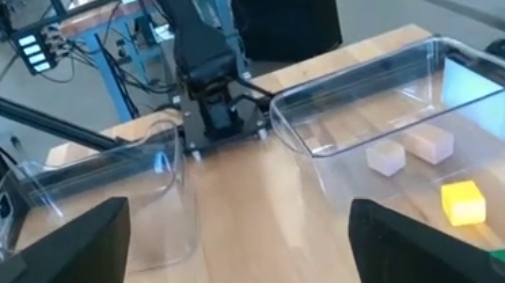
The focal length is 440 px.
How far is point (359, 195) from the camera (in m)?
0.501
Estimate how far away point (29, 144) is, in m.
2.583
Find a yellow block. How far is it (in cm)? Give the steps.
Position in the image: (464, 205)
Edges: (460, 181), (467, 224)
Span in pixels = sqrt((467 - 460)^2 + (224 - 181)^2) = 44 px
True span: about 4.2 cm
Distance = focal length * true span / span in pixels = 440 * 4.2 / 44 = 42.0 cm
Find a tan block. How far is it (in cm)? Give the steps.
Position in the image: (386, 153)
Edges: (385, 140), (385, 175)
Span in pixels = 175 - 140 = 35 px
True span: about 4.1 cm
Distance = focal length * true span / span in pixels = 440 * 4.1 / 35 = 51.5 cm
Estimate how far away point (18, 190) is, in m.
0.650
